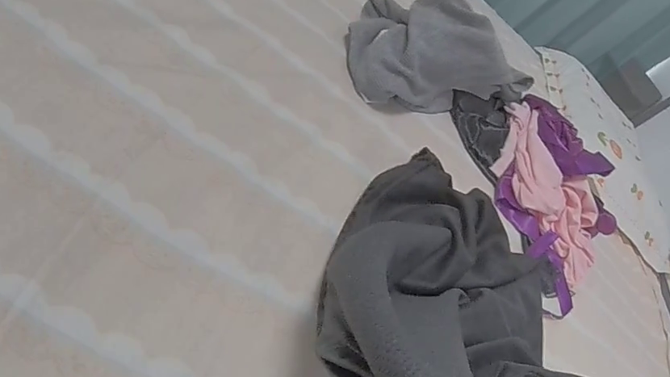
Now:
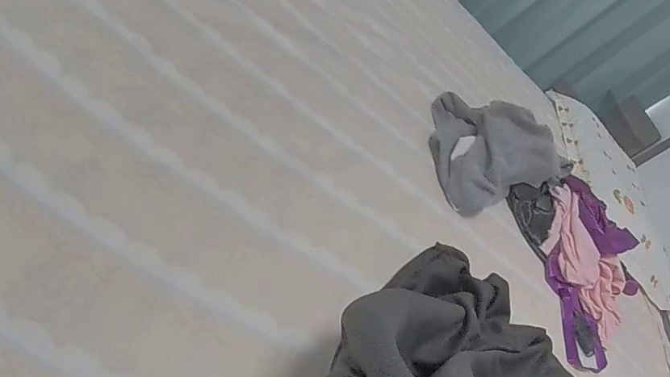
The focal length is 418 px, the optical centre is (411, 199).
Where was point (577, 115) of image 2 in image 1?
[565, 67]
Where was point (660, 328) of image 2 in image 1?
[656, 292]
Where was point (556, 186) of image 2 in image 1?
[512, 103]
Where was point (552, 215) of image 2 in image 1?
[505, 132]
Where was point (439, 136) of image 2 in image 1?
[354, 26]
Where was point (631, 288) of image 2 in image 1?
[607, 226]
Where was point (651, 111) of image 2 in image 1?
[652, 73]
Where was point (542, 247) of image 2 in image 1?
[492, 167]
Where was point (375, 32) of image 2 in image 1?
out of view
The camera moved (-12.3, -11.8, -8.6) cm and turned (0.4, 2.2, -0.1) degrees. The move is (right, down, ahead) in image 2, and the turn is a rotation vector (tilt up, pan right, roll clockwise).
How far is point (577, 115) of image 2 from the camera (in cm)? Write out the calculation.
Match in image 1: (565, 67)
Lens distortion: too large to triangulate
Estimated depth ≈ 130.3 cm
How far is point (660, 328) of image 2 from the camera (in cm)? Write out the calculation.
Match in image 1: (656, 292)
Lens distortion: too large to triangulate
Estimated depth ≈ 101.1 cm
